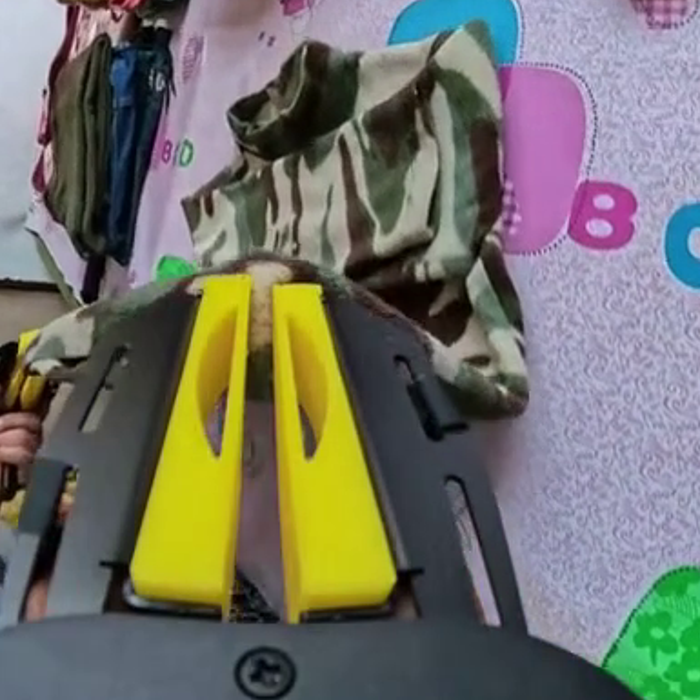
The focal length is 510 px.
Depth of point x=71, y=50 from the viewer?
A. 361 cm
B. 167 cm
C. 35 cm
D. 77 cm
B
How far does point x=597, y=370 lie from the point of view of this shot?
A. 32 cm
B. 20 cm
A
How do point x=484, y=240 and point x=684, y=413 compare, which is closer to the camera?
A. point x=684, y=413
B. point x=484, y=240
A
Depth reading at point x=451, y=130?
A. 20 cm
B. 37 cm
C. 6 cm
D. 11 cm
B
Point x=71, y=50 is how far from point x=597, y=370?
A. 225 cm
B. 117 cm
A
Give the 3D distance separating point x=484, y=240 and point x=520, y=15.
A. 19 cm
B. 2 cm
C. 9 cm
D. 5 cm
A
Give me the depth of point x=520, y=15.
A. 34 cm
B. 66 cm
A
